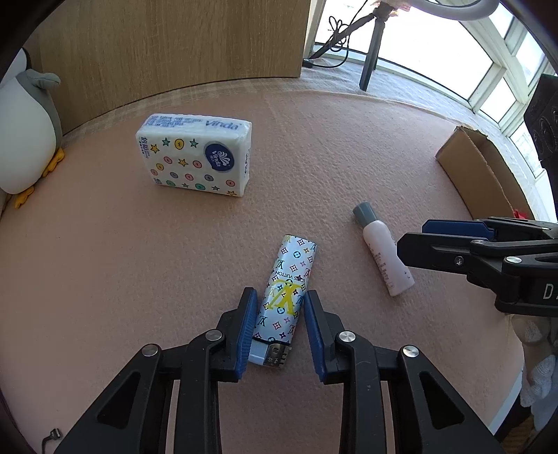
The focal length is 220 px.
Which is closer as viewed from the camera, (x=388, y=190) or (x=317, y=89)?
(x=388, y=190)

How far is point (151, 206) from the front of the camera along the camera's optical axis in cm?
14.0

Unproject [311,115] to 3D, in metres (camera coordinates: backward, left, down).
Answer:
(-0.211, -0.035, -0.137)

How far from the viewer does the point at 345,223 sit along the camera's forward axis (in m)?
0.157

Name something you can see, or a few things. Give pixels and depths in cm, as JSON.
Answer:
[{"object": "lighter", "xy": [284, 290], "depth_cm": 11.9}, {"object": "pink mat", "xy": [105, 279], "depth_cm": 11.2}]

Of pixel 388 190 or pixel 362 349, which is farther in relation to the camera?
pixel 388 190

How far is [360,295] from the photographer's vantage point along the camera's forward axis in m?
0.136

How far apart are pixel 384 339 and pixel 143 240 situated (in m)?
0.182

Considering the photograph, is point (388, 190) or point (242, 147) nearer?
point (242, 147)

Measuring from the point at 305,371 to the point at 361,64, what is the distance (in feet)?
1.884

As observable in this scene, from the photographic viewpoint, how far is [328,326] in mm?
87

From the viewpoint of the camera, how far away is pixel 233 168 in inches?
4.84

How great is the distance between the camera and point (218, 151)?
11.1cm

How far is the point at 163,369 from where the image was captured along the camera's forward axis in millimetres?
60

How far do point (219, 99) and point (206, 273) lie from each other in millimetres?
201

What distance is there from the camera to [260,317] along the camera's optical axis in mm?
112

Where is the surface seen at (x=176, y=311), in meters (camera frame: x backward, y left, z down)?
(-0.115, 0.063, 0.044)

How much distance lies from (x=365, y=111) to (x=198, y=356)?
0.311 m
